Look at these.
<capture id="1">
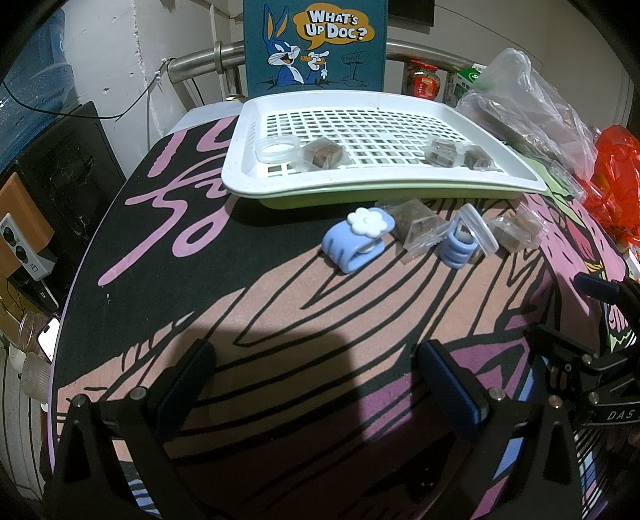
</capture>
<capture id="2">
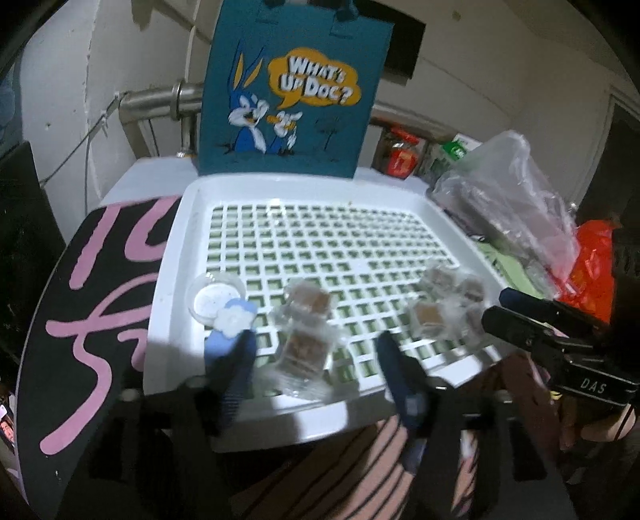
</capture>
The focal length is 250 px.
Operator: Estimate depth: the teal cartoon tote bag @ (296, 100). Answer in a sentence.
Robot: Measured from the camera, the teal cartoon tote bag @ (296, 100) is 29.9 centimeters away.
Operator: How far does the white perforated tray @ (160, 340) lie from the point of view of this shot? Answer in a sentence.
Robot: Seen from the camera, the white perforated tray @ (160, 340) lies at a depth of 10.7 centimeters.
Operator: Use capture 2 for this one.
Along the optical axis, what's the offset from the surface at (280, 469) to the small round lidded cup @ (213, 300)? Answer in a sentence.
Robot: The additional distance from the camera to the small round lidded cup @ (213, 300), beyond the surface at (280, 469), is 5.8 centimeters.
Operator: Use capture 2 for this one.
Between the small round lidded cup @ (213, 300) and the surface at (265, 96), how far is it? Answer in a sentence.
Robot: Measured point to point, the surface at (265, 96) and the small round lidded cup @ (213, 300) are 29.8 centimeters apart.
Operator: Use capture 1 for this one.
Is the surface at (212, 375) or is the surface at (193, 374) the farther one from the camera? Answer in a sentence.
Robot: Between the surface at (212, 375) and the surface at (193, 374), the object deeper in the scene is the surface at (212, 375).
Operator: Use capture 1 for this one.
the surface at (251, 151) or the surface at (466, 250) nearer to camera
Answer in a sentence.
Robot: Between the surface at (466, 250) and the surface at (251, 151), the nearer to the camera turns out to be the surface at (466, 250).
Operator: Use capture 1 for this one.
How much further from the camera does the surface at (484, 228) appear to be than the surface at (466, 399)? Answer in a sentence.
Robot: Behind the surface at (466, 399), at a greater camera distance, sits the surface at (484, 228), by 6.4 centimeters.
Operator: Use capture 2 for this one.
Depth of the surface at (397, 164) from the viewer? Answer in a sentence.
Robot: The surface at (397, 164) sits 44.9 centimeters from the camera.
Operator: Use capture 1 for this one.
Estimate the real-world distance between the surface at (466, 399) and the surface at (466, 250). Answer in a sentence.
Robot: Between the surface at (466, 399) and the surface at (466, 250), the distance is 9.7 centimeters.
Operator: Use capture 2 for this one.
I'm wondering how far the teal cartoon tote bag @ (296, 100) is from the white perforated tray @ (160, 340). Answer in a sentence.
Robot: The segment joining the white perforated tray @ (160, 340) and the teal cartoon tote bag @ (296, 100) has a length of 34.9 centimeters.
